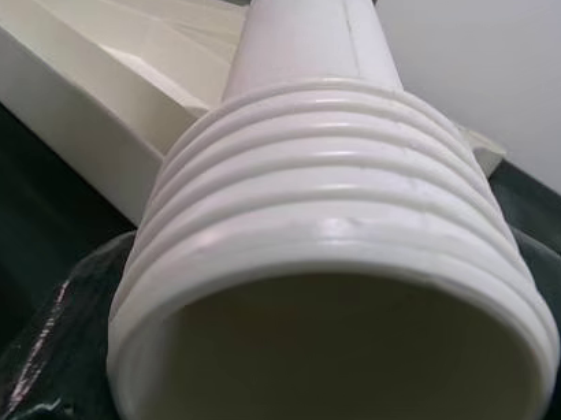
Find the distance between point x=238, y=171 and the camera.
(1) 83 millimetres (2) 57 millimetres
2
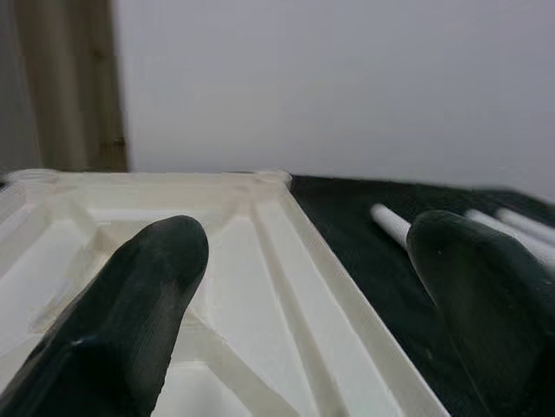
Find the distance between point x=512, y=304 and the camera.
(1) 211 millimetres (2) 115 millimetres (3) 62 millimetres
3
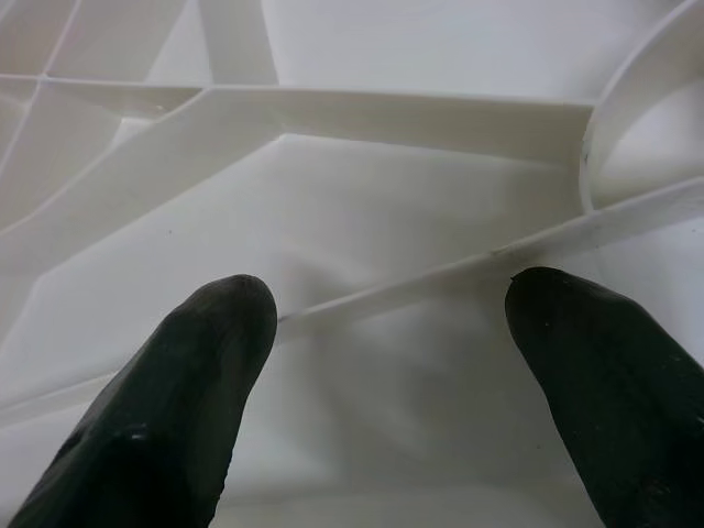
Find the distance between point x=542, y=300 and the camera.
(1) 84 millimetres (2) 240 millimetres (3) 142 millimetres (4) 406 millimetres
1
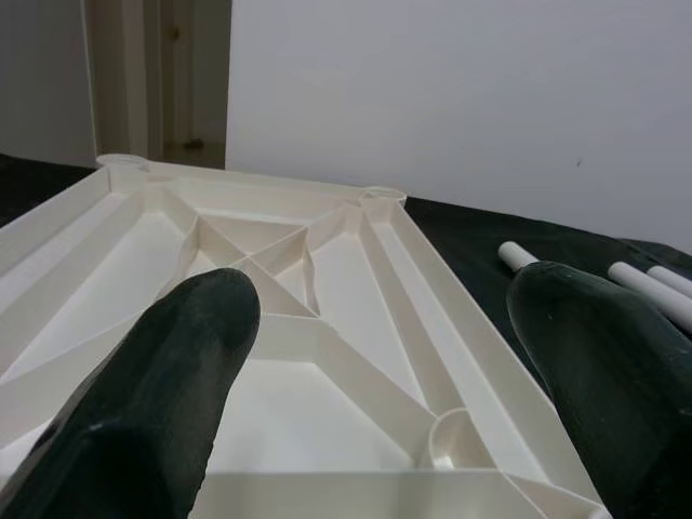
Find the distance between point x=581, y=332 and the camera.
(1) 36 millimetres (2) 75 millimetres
2
